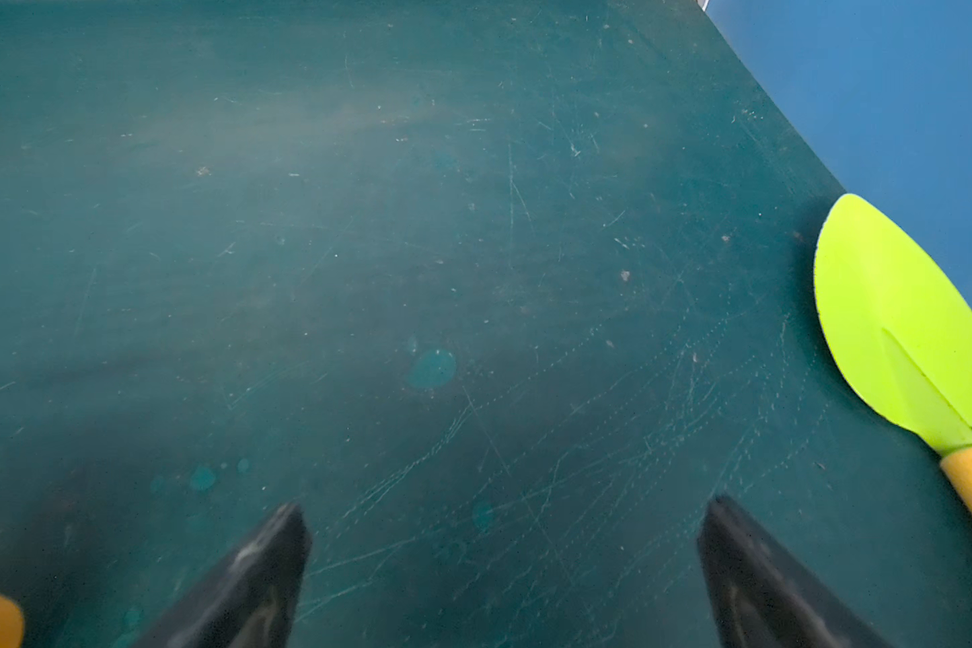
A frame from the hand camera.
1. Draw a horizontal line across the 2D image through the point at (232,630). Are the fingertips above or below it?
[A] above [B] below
A
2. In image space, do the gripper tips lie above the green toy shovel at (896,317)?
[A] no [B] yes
A
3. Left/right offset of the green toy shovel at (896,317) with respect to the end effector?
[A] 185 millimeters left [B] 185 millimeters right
B
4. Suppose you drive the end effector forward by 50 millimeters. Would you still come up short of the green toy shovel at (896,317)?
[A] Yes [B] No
A
